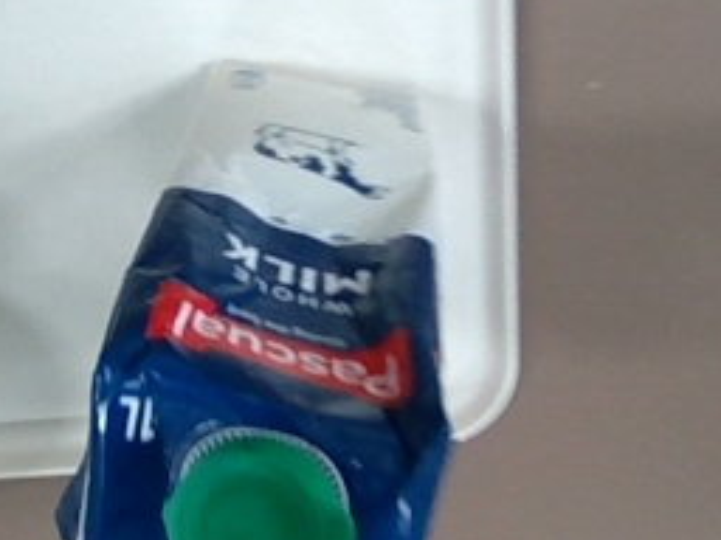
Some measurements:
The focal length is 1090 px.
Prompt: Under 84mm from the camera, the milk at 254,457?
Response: no

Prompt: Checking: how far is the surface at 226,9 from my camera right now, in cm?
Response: 36.0cm

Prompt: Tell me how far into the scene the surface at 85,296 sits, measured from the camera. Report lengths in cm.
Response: 40.1cm

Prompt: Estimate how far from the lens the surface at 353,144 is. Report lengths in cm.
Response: 32.3cm

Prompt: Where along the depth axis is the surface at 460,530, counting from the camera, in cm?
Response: 45.3cm

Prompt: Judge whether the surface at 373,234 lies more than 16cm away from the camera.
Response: yes

